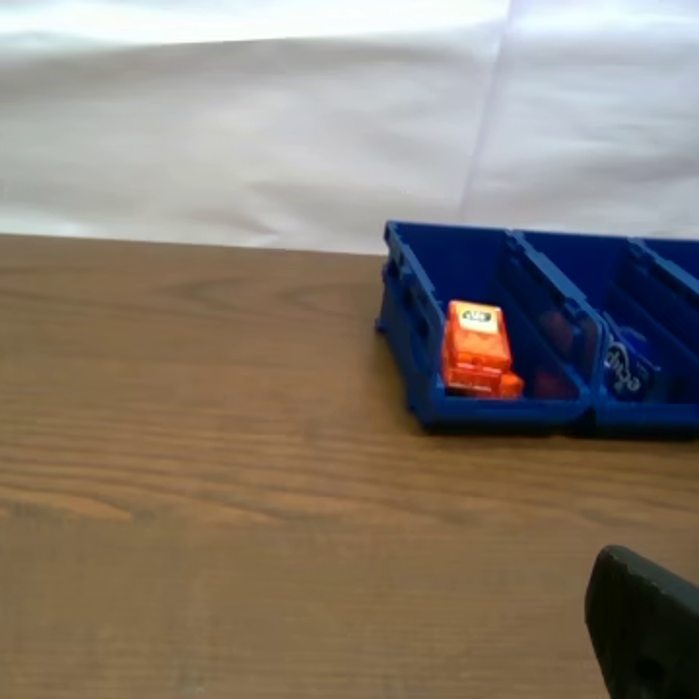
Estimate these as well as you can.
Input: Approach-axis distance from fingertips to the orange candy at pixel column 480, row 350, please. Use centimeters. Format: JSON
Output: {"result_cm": 29.8}
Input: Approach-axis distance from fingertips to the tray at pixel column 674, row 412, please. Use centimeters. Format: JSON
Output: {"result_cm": 26.8}
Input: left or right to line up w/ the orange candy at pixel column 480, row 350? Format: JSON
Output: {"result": "right"}
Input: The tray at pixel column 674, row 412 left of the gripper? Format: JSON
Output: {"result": false}
